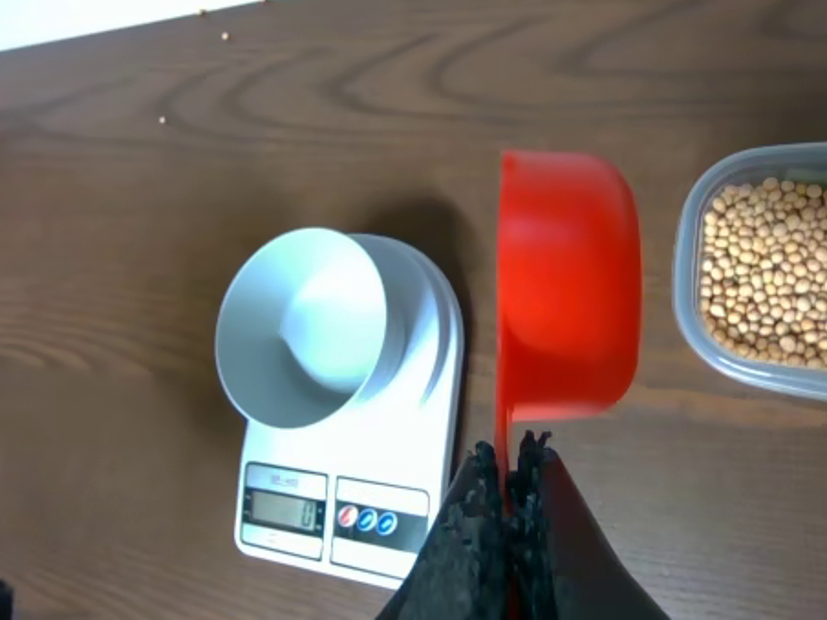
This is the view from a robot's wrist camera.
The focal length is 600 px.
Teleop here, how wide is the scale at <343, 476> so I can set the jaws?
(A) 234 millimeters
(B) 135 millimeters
(B)
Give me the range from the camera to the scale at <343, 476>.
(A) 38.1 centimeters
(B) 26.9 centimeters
(A)
